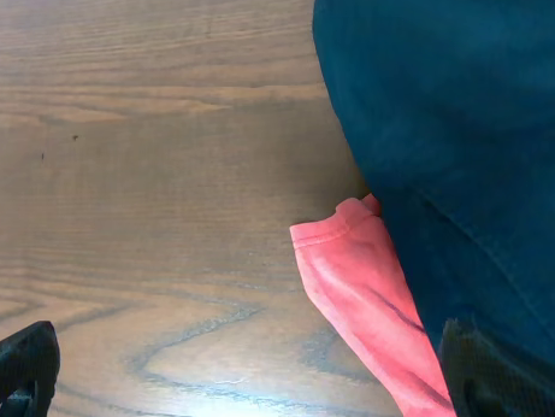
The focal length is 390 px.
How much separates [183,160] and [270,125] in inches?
3.30

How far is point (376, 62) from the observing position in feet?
1.092

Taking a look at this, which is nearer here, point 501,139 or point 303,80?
point 501,139

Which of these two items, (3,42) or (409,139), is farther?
(3,42)

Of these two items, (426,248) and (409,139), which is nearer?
(426,248)

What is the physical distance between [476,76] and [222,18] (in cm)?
24.1

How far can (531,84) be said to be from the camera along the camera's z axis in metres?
0.298

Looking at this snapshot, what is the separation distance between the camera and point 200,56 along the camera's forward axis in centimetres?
38.1

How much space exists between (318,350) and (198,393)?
0.312 feet

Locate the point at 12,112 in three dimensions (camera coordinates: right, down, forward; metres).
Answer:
(-0.282, -0.102, 0.392)

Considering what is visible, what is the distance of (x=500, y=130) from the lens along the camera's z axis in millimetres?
290

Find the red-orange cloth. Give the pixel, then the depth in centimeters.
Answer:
(370, 309), 27.7 centimeters

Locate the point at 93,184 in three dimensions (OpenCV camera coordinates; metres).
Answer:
(-0.173, -0.022, 0.353)

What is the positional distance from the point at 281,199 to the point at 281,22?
182mm

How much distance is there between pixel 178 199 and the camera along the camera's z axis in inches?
13.27

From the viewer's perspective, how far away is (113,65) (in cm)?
39.3

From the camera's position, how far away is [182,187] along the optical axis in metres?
0.340

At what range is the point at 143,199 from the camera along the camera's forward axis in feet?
1.121
